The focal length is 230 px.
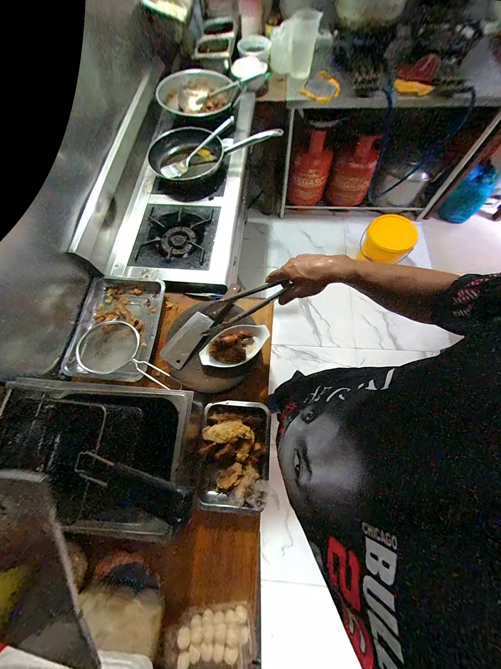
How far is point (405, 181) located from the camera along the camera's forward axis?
162.3cm

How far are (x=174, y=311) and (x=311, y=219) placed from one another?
66.85 inches

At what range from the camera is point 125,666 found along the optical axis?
1.161 feet

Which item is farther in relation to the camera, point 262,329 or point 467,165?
point 467,165

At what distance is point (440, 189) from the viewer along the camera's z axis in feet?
5.844

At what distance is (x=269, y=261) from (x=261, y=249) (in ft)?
0.381

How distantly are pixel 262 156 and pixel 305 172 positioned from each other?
327mm

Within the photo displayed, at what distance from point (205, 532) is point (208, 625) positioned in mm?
154

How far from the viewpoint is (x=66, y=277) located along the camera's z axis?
0.755 m

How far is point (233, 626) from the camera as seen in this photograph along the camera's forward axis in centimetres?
48.5

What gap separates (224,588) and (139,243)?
1.044 m

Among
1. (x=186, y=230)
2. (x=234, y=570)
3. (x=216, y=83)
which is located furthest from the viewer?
(x=216, y=83)

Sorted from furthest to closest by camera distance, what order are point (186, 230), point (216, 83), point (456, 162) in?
1. point (456, 162)
2. point (216, 83)
3. point (186, 230)

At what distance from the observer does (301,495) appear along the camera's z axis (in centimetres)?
33.7

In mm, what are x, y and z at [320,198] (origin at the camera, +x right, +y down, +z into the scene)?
(560, -1087, 1845)

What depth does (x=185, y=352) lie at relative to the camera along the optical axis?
672mm

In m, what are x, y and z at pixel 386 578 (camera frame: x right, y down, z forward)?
(0.119, 0.212, 0.201)

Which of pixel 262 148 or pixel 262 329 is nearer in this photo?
pixel 262 329

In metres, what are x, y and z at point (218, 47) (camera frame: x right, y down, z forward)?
(-0.145, -1.299, 1.043)

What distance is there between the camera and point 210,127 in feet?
3.033

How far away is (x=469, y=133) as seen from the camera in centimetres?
137.4

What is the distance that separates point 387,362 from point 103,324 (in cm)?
158.1
